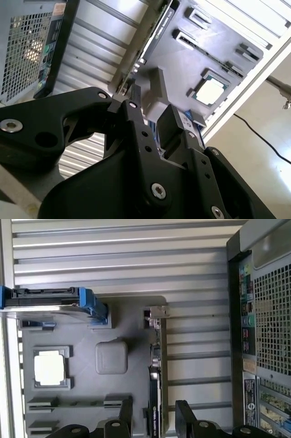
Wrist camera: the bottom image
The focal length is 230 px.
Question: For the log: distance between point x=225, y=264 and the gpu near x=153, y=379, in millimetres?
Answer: About 208 millimetres

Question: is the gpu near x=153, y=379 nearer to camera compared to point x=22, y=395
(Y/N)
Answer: Y

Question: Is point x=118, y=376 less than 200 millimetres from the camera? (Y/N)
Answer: N

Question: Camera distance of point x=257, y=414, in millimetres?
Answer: About 334 millimetres

